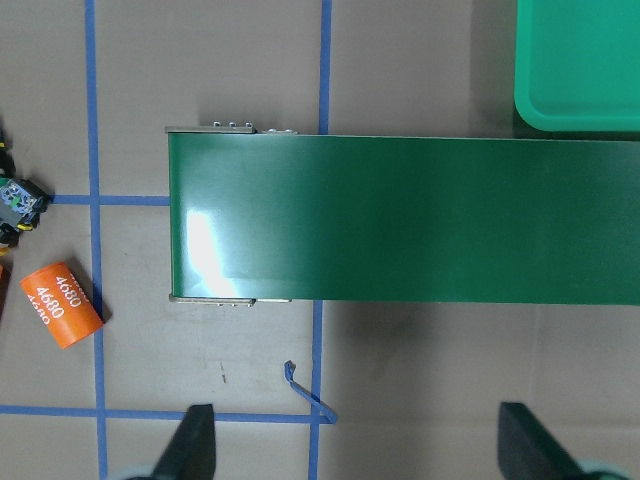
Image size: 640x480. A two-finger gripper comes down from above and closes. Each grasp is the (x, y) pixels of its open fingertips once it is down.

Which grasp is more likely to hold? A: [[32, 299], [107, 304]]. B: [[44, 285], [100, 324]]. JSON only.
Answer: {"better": "A", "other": "too_narrow"}

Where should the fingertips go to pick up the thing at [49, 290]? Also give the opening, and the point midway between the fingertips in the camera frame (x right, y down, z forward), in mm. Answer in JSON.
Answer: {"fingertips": [[46, 264], [92, 337]], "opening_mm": 90, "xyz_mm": [-270, 66, 489]}

